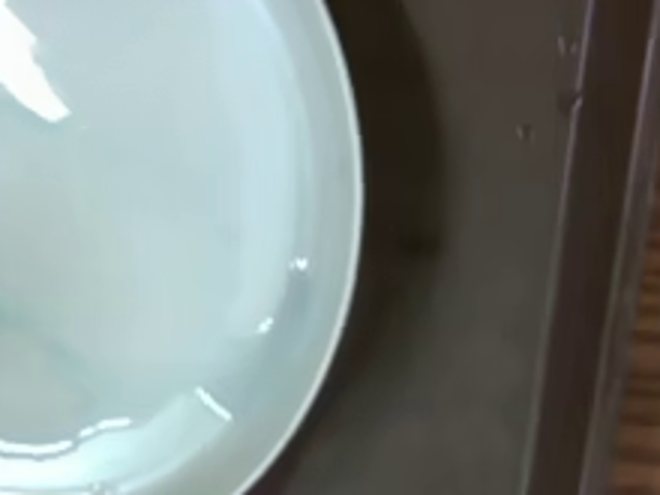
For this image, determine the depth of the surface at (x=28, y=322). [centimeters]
Its depth is about 23.3 centimeters.
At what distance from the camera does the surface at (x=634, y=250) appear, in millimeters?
The camera is 207 millimeters from the surface at (x=634, y=250).
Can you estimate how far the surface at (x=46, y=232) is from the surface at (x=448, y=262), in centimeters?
Close to 9.5 centimeters.
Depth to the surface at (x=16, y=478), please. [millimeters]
Close to 239 millimeters.
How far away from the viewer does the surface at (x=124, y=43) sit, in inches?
Roughly 8.6 inches from the viewpoint.
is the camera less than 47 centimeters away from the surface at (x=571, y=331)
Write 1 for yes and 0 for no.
1
